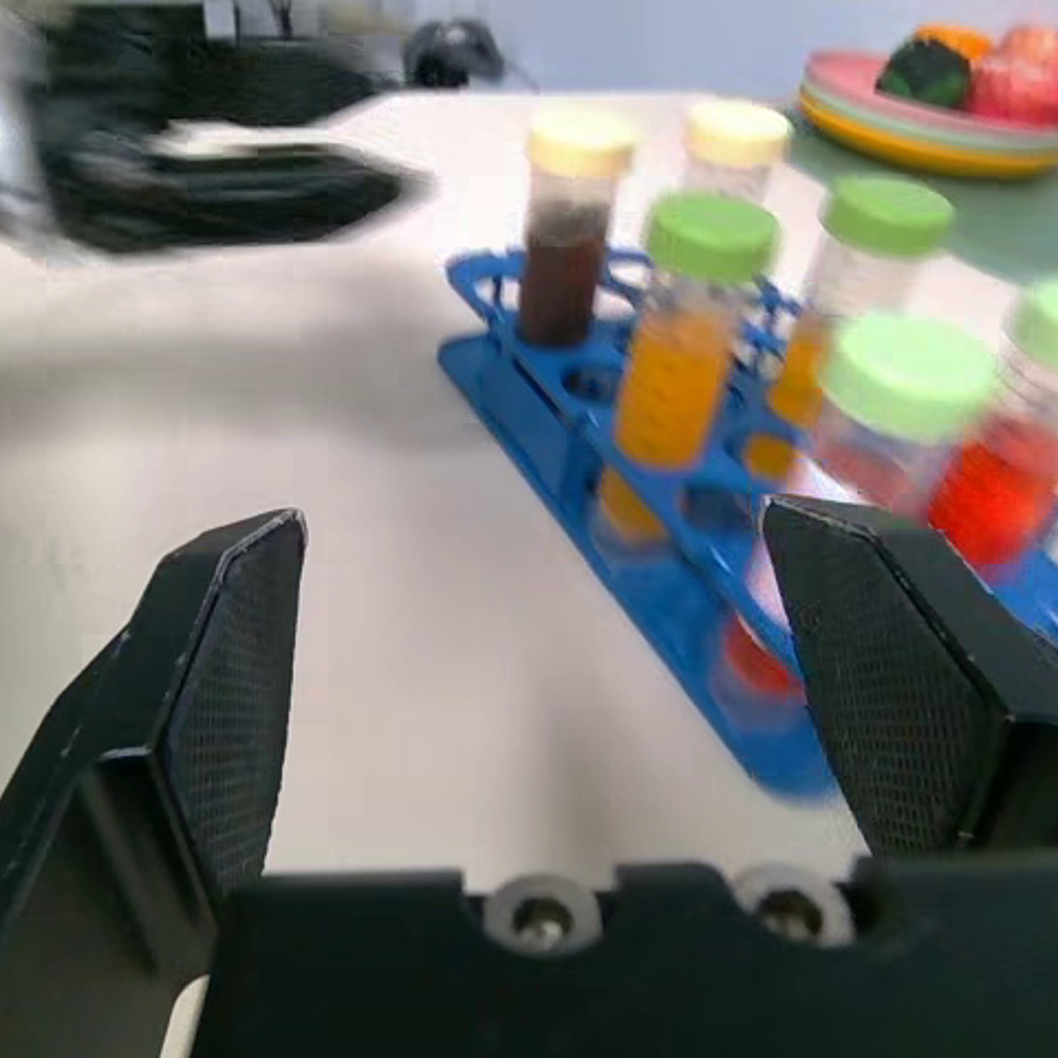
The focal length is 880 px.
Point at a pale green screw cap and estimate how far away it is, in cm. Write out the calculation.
Pixel: (907, 375)
Opposite edges: (833, 351), (988, 403)
Size in pixels = sqrt((988 - 833)^2 + (403 - 351)^2) = 163 px
Physical size ≈ 3.0 cm
Depth = focal length * physical size / size in pixels = 880 * 3.0 / 163 = 16.2 cm
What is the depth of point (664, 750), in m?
0.23
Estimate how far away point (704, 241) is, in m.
0.21
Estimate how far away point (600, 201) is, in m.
0.28
